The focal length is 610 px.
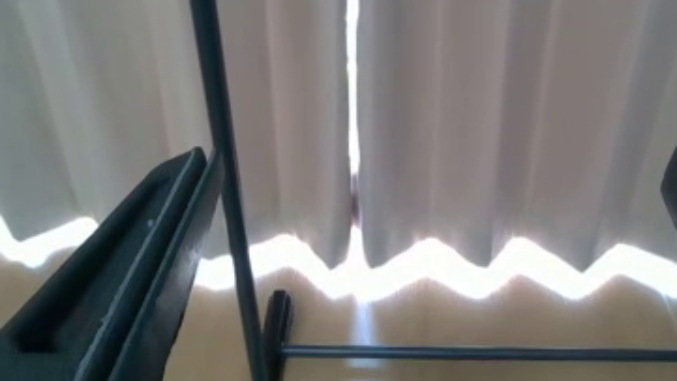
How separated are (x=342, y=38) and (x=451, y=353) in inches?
18.56

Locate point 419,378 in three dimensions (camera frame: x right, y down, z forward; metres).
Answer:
(0.116, 0.264, 0.850)

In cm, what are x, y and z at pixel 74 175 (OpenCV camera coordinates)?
(-44.6, -2.6, 108.0)

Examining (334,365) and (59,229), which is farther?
(59,229)

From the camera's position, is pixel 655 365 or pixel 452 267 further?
pixel 452 267

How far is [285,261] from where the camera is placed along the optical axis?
1034 millimetres

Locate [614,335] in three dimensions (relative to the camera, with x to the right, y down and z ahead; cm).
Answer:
(42.0, 22.0, 88.6)

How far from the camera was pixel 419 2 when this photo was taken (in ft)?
2.609

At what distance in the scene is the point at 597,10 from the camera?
29.98 inches

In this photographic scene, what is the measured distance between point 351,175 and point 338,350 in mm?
266

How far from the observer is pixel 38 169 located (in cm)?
107.0

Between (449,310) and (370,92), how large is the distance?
36.0cm

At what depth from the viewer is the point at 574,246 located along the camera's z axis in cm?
97.4

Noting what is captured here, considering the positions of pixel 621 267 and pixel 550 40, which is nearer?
pixel 550 40

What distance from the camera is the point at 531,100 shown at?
85.5 cm

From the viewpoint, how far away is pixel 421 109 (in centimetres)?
88.5

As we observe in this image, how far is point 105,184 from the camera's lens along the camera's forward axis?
41.98 inches

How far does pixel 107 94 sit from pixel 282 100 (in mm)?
268

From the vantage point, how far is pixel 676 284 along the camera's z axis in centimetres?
96.0

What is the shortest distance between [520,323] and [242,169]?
49.7 centimetres

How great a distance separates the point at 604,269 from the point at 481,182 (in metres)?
0.279
